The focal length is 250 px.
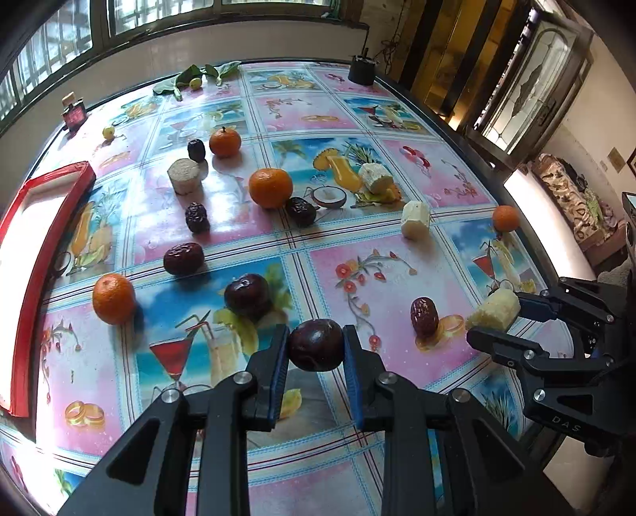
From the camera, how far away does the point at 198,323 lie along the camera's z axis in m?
0.147

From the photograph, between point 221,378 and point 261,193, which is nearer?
point 221,378

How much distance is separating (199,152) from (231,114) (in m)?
0.117

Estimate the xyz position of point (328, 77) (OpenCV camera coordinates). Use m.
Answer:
(0.028, -0.393, 0.390)

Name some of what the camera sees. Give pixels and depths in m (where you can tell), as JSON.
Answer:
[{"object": "black pot", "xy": [361, 71], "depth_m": 0.368}, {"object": "red-rimmed white tray", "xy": [24, 222]}, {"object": "dark plum", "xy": [316, 345], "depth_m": 0.104}, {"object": "small bottle", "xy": [75, 112]}]

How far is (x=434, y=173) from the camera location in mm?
264

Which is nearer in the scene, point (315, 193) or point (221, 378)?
point (221, 378)

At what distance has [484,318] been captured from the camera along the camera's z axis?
129 mm

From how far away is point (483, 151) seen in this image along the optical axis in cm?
104.6

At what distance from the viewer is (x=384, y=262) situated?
7.49 inches

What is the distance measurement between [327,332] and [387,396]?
0.043 metres

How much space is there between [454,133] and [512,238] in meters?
0.227

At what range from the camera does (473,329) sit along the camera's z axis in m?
0.134

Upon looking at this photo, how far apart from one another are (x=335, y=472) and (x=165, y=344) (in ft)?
0.440

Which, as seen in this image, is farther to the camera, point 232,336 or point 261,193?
point 261,193

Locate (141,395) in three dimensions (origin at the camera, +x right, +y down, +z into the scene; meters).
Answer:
(-0.114, 0.083, 0.115)

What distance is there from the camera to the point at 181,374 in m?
0.129

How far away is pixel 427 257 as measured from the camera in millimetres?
199
